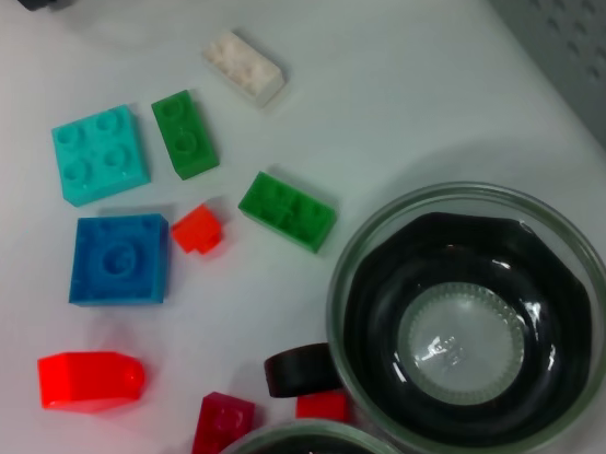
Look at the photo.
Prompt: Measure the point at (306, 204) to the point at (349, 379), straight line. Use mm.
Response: About 71 millimetres.

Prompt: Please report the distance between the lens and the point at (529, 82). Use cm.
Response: About 24.3 centimetres.

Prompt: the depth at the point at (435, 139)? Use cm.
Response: About 24.3 centimetres.

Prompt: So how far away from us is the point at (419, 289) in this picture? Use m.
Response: About 0.223 metres.

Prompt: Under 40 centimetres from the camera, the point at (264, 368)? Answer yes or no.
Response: Yes.

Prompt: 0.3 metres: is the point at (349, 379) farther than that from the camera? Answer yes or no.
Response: No.

